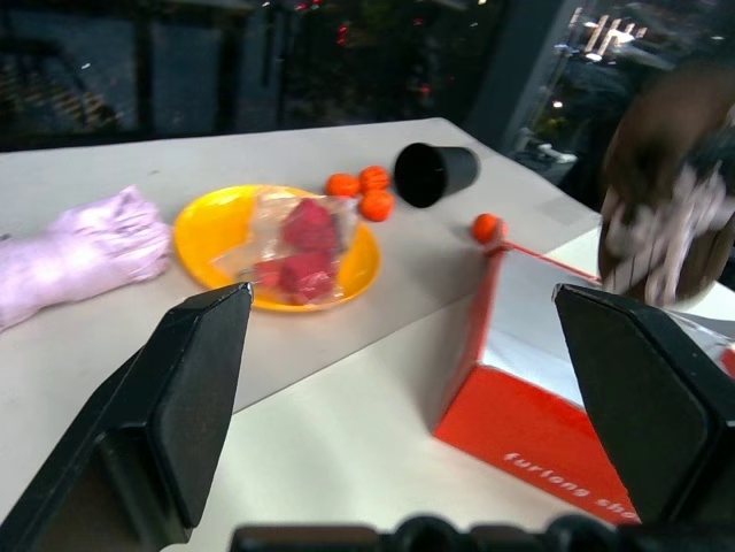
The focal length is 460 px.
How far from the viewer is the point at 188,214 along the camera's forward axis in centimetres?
39.7

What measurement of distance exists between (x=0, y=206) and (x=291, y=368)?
0.280 m

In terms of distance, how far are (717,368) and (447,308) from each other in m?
0.355

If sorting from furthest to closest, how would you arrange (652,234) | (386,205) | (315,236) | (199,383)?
(386,205) > (315,236) > (652,234) > (199,383)

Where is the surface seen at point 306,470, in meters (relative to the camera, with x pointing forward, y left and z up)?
(0.266, 0.036, -0.115)

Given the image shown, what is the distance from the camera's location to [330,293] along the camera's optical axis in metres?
0.358

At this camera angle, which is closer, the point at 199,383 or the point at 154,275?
the point at 199,383

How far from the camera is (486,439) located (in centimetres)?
29.3

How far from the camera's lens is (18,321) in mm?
289

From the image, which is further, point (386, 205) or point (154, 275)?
point (386, 205)

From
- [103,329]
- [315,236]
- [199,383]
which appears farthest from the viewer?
[315,236]

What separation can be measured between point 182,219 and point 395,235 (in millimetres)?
220

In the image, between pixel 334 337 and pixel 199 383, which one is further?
pixel 334 337

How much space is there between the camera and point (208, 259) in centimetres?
37.7

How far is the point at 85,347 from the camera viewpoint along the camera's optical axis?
29.6 cm

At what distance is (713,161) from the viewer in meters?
0.222

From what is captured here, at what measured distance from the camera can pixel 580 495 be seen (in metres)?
0.289

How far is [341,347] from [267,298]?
0.072m

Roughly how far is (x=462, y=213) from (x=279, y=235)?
0.275 meters

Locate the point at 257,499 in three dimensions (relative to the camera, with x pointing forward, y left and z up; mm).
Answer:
(246, 60, -122)

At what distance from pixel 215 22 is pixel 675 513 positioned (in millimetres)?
1013

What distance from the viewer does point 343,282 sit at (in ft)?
1.316

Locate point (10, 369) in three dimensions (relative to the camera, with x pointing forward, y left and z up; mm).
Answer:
(272, 217, -57)
